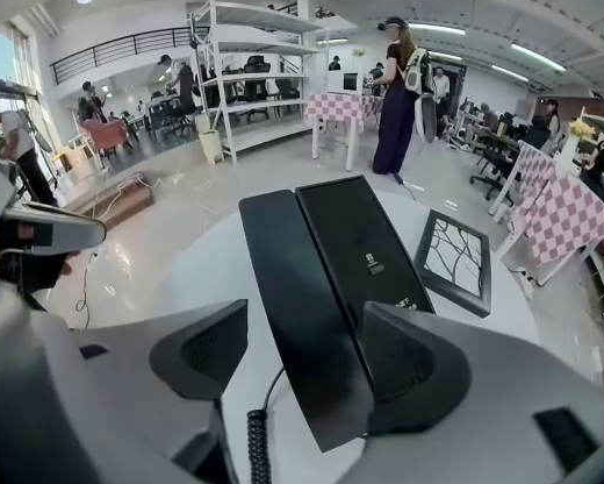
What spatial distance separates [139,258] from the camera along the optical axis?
1.027 m

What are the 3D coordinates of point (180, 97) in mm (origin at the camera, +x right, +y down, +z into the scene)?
(-2028, -2313, 1955)

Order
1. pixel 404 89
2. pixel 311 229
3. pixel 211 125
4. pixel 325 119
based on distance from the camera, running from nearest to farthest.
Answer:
1. pixel 311 229
2. pixel 404 89
3. pixel 325 119
4. pixel 211 125

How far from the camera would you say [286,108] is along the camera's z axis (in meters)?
3.208

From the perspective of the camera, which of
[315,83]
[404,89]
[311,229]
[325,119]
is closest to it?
[311,229]

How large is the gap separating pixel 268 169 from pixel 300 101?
1.418m

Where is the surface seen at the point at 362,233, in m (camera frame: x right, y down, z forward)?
(0.048, -0.006, 0.133)

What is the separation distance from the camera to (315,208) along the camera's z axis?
0.445 feet

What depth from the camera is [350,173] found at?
5.638 feet

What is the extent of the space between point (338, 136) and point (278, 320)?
3240mm

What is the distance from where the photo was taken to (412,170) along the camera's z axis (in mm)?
1813

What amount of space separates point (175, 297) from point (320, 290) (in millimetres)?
179

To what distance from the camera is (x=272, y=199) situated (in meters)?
0.132

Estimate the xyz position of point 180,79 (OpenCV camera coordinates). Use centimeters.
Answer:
(-209.2, -266.8, 185.7)

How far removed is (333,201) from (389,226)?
0.172ft

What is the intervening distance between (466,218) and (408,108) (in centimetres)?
112.4

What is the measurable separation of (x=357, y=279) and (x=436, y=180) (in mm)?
2277

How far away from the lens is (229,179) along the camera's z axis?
169.1 cm

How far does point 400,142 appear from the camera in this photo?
4.754 feet

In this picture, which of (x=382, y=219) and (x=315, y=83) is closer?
(x=382, y=219)

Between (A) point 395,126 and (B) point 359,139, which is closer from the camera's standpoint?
(A) point 395,126

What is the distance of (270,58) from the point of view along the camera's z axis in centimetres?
315.7
